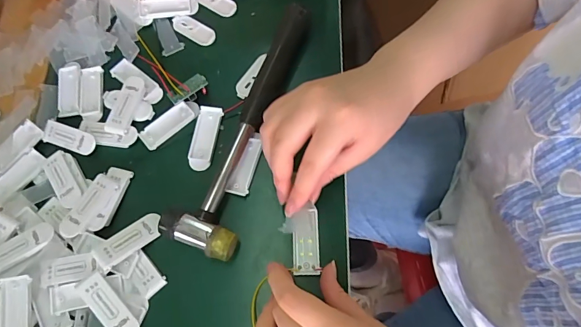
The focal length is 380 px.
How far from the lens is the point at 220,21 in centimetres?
38.1

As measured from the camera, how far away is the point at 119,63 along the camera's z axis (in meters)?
0.362

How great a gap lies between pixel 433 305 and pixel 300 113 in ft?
1.131

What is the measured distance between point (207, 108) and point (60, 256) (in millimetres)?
170

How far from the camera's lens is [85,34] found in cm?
36.4

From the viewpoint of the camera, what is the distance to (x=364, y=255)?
2.183 feet

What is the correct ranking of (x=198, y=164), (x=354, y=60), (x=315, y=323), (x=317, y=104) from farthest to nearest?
(x=354, y=60) → (x=198, y=164) → (x=317, y=104) → (x=315, y=323)

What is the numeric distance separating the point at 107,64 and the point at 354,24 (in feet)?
3.796

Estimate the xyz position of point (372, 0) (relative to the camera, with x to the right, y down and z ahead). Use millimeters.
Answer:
(270, -544, 1336)

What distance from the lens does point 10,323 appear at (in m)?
0.254

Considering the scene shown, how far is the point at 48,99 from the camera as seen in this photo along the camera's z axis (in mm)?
350

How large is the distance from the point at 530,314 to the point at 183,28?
0.377m

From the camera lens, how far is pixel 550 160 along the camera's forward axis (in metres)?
0.241

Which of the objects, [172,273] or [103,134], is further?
[103,134]

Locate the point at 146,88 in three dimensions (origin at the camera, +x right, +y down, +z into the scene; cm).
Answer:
(-13.3, -6.9, 34.8)

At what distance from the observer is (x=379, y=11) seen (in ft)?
4.487

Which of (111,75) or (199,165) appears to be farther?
(111,75)

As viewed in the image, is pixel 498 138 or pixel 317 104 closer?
pixel 317 104

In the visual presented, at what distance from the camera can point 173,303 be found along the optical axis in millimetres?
282

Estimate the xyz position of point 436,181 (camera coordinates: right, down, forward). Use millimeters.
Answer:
(173, 23, 469)

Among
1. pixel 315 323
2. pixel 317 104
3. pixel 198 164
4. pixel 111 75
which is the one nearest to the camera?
pixel 315 323

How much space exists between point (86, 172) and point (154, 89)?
0.097 m
